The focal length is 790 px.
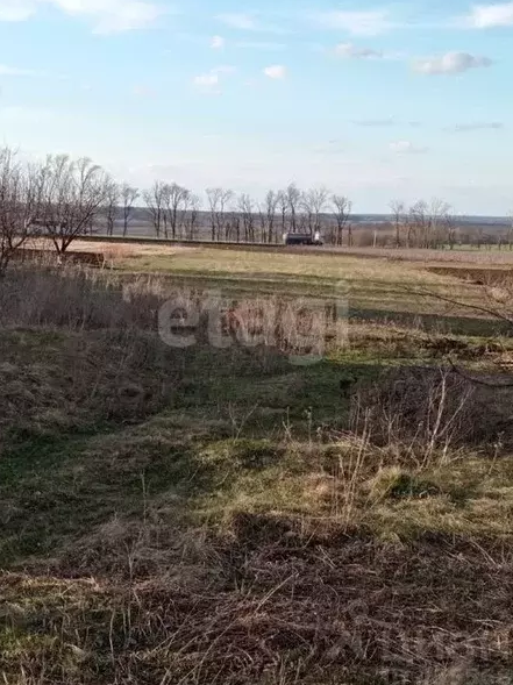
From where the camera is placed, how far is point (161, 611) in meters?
3.96

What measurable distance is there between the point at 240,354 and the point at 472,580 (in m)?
7.42

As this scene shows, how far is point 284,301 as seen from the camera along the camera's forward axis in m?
16.9

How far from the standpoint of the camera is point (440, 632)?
3.88 m

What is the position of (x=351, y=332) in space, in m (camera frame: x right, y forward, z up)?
(1.72, 14.26, 0.19)

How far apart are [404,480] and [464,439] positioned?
4.78 feet

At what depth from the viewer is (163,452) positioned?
6.89 m

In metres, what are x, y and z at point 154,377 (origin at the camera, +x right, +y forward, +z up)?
(-1.30, 10.09, -0.44)

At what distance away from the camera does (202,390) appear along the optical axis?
9656 mm

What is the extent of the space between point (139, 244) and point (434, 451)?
2007 inches

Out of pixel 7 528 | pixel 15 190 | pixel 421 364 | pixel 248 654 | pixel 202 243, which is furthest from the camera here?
pixel 202 243

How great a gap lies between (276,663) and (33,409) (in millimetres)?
5013

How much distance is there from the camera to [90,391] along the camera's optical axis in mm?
8926

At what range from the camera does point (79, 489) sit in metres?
5.96

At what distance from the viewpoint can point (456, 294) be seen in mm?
23392

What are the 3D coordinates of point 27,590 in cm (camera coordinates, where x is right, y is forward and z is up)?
(-121, 420, -130)

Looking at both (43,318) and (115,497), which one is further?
(43,318)

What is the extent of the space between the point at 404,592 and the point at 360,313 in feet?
45.0

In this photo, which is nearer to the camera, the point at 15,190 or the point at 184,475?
the point at 184,475

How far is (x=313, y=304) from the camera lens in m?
17.6

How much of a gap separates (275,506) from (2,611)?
83.2 inches

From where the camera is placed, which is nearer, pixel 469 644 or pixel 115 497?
pixel 469 644

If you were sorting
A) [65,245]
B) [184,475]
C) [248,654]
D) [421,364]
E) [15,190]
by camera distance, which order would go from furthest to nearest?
[65,245] > [15,190] > [421,364] > [184,475] > [248,654]
